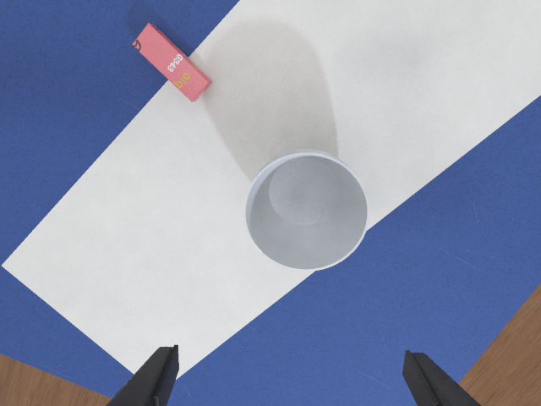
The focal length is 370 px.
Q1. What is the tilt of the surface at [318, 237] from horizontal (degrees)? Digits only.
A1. 70

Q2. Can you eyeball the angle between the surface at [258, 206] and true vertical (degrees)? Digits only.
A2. 17

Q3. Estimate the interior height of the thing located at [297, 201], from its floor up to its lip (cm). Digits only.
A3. 6.2

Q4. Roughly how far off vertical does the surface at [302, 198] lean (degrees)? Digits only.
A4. 90

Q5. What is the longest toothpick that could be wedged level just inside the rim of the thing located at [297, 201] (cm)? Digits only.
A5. 9.4

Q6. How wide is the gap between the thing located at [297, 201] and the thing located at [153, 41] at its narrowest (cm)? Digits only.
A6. 8.5

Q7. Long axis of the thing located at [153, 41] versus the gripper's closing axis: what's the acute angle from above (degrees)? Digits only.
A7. 42

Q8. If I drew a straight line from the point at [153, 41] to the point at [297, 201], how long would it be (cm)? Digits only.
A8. 18.4

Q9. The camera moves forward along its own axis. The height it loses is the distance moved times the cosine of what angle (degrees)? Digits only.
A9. 19

